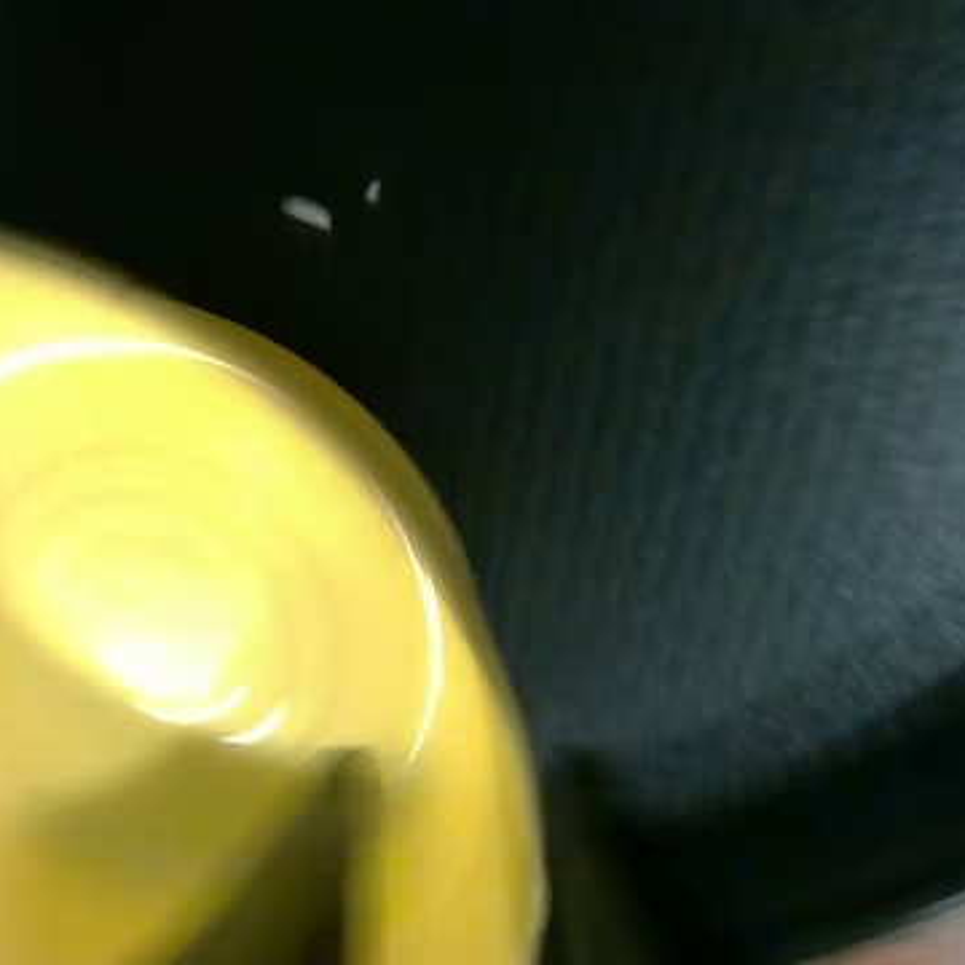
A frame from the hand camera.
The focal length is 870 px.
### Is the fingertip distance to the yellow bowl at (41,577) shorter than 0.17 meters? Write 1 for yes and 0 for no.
1

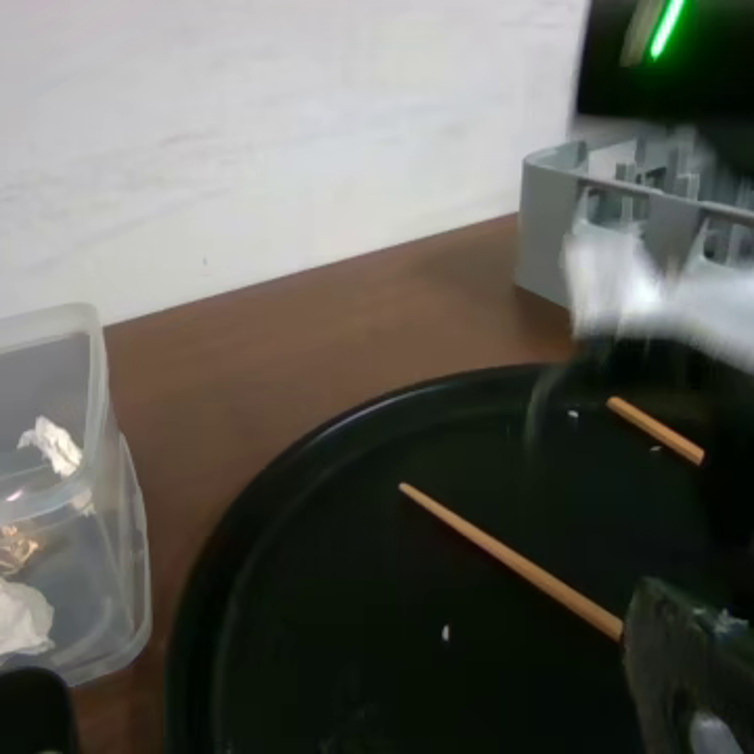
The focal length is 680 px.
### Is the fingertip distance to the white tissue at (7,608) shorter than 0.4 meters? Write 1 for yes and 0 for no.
1

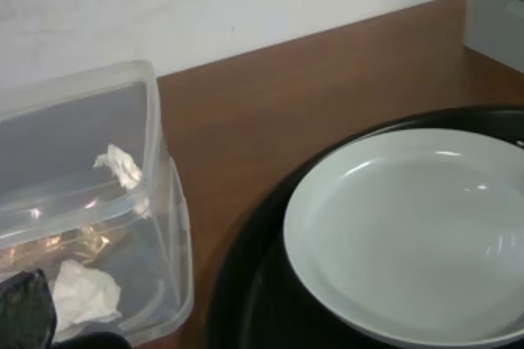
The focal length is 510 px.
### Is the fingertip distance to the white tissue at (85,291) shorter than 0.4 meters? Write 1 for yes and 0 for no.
1

